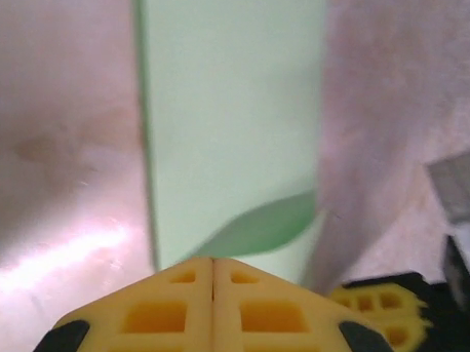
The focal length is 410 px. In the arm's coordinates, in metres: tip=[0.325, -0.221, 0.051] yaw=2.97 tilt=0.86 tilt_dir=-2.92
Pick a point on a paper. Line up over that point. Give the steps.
Paper: pixel (231, 35)
Going straight down, the gripper lands at: (117, 232)
Offset right in the picture ~ 0.048 m
Offset up in the picture ~ 0.060 m
Picture right, in the arm's axes = (cos(yaw), sin(yaw)) = (cos(2.97), sin(2.97)) = (-0.985, 0.171)
Picture up, in the arm's axes = (-sin(yaw), cos(yaw)) = (-0.171, -0.985)
Move = offset right * picture right + offset up * picture up = 0.048 * (-0.985, 0.171) + 0.060 * (-0.171, -0.985) = (-0.058, -0.051) m
New position = tip + move = (0.325, -0.221) + (-0.058, -0.051) = (0.267, -0.272) m
Length of the move = sqrt((-0.058)**2 + (-0.051)**2) = 0.077 m
Lined up before the move (within 0.02 m)? 0.077 >= 0.02, so no
